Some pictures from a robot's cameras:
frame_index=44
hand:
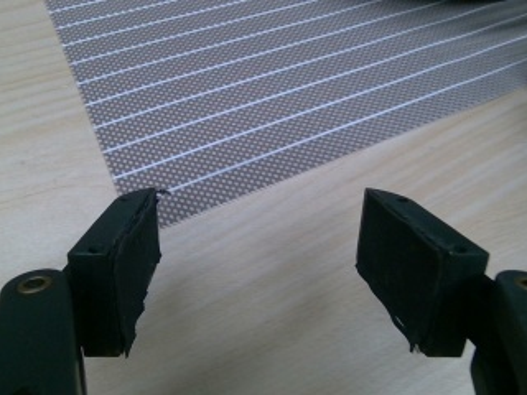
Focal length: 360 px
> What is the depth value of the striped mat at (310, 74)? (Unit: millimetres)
Approx. 163 millimetres
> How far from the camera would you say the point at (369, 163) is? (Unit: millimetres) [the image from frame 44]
Approx. 144 millimetres
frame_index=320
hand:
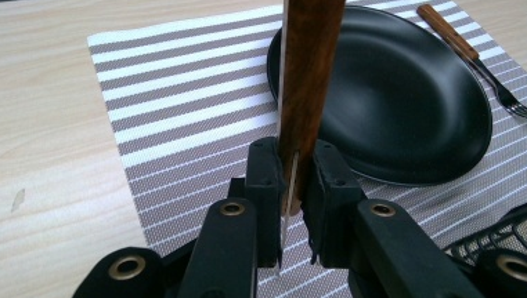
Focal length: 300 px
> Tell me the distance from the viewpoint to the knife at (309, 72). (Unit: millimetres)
Approx. 69 millimetres
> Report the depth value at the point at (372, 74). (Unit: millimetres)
Approx. 301 millimetres
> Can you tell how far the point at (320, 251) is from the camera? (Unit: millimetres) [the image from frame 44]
Approx. 124 millimetres
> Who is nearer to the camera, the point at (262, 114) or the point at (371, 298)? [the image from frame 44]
The point at (371, 298)
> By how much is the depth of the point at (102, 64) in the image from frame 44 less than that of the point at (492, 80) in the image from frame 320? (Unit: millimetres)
177 millimetres
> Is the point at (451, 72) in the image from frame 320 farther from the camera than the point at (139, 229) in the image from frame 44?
Yes
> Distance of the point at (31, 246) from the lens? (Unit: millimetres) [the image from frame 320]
Approx. 191 millimetres
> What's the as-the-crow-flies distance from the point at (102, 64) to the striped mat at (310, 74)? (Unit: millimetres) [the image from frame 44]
Approx. 92 millimetres
